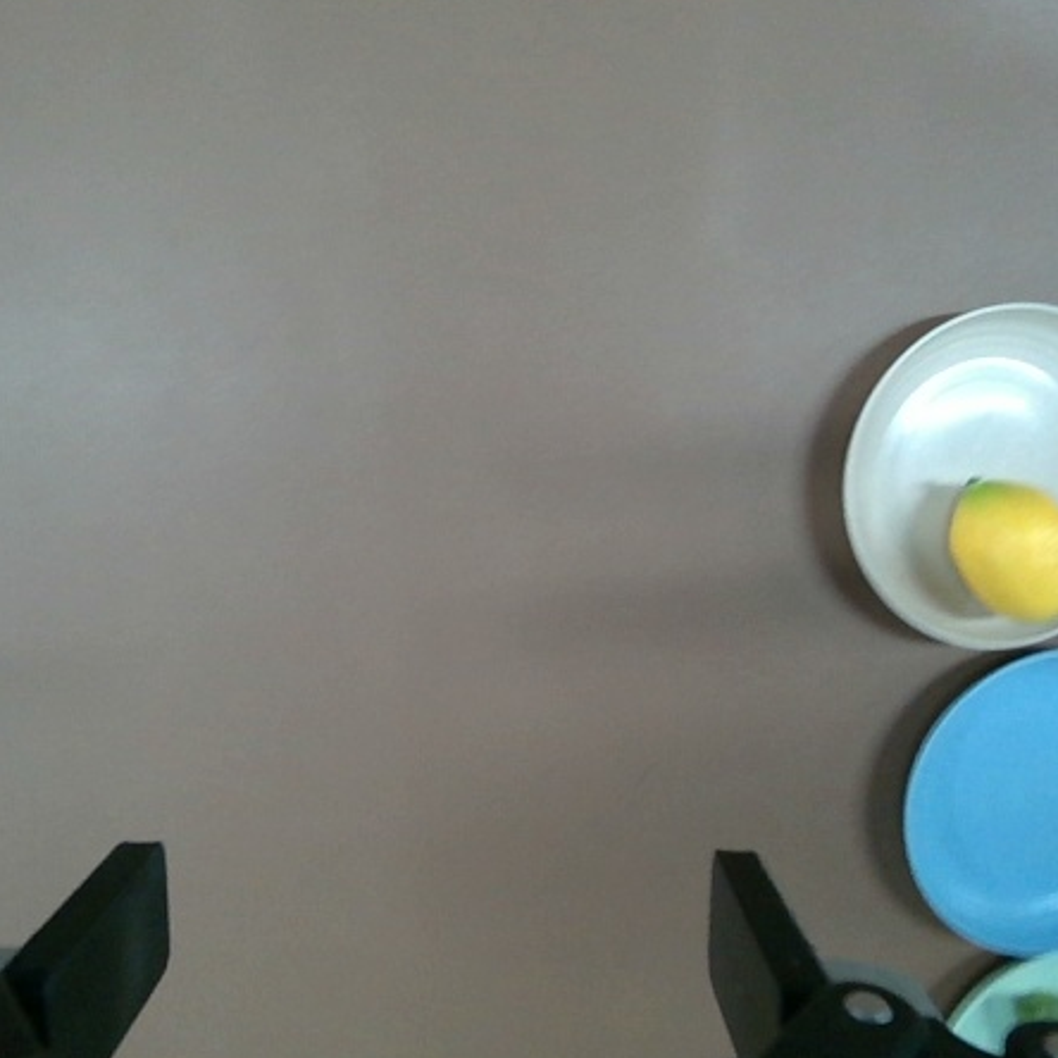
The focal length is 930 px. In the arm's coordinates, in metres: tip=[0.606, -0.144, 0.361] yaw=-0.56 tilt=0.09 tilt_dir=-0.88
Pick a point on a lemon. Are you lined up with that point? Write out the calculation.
Lemon: pixel (1023, 558)
Spot straight below the gripper: (423, 581)
Offset right in the picture ≈ 0.322 m
Offset up in the picture ≈ 0.010 m
Picture right, in the arm's axes = (cos(yaw), sin(yaw)) = (cos(-0.56), sin(-0.56)) = (0.847, -0.531)
Picture up, in the arm's axes = (-sin(yaw), cos(yaw)) = (0.531, 0.847)
Move = offset right * picture right + offset up * picture up = 0.322 * (0.847, -0.531) + 0.010 * (0.531, 0.847) = (0.278, -0.163) m
Goal = tip + move = (0.606, -0.144) + (0.278, -0.163) = (0.884, -0.307) m
Distance to move = sqrt(0.278^2 + (-0.163)^2) = 0.322 m
Lined up (within 0.02 m)? 0.322 >= 0.02, so no
